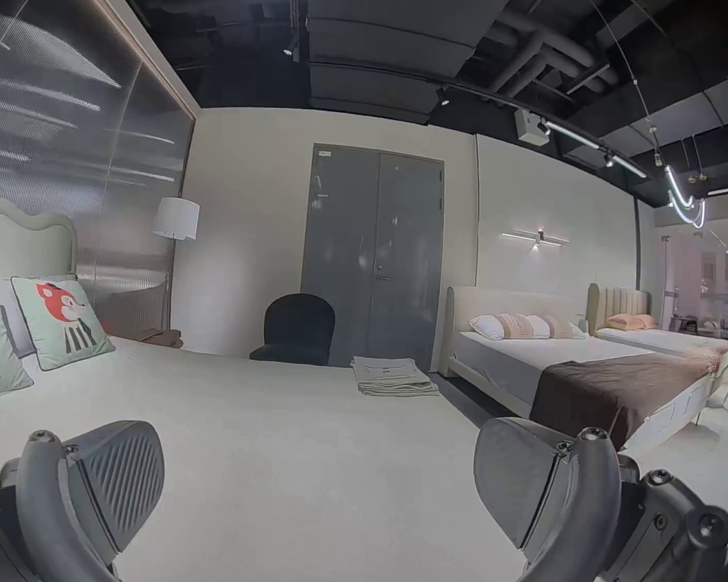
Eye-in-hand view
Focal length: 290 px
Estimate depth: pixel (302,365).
1.292 metres
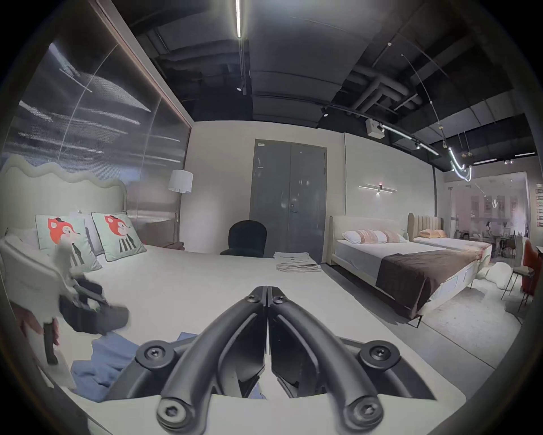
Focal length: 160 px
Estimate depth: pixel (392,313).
1.072 metres
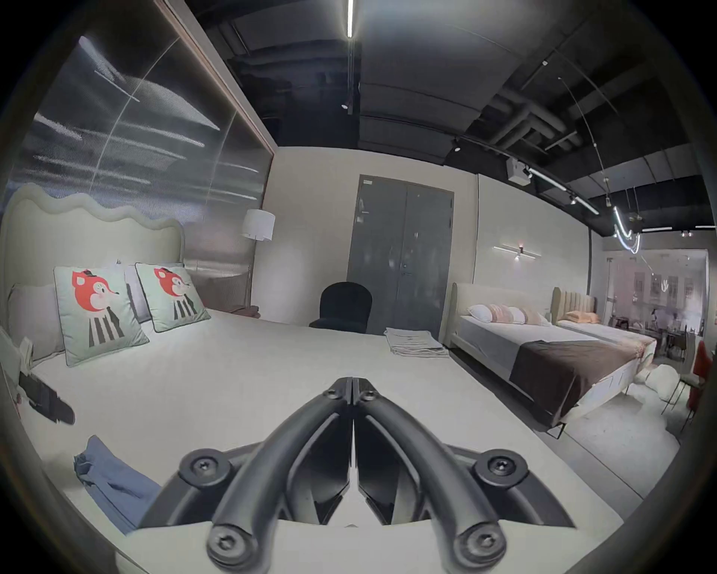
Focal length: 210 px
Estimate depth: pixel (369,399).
0.086 metres
